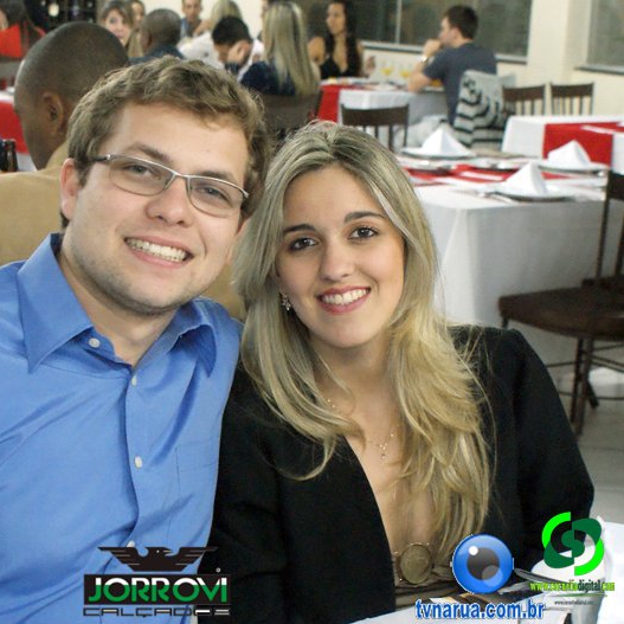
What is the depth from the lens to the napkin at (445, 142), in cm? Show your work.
Edges: (419, 150), (471, 150)
Physical size parallel to the image plane ≈ 20.2 cm
Apparent size = 471 - 419 = 52 px
Focal length ≈ 1090 px
Depth = focal length * physical size / apparent size = 1090 * 20.2 / 52 = 423.4 cm
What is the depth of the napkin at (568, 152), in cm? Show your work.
Edges: (545, 160), (591, 160)
Physical size parallel to the image plane ≈ 16.8 cm
Apparent size = 591 - 545 = 46 px
Depth = focal length * physical size / apparent size = 1090 * 16.8 / 46 = 398.1 cm
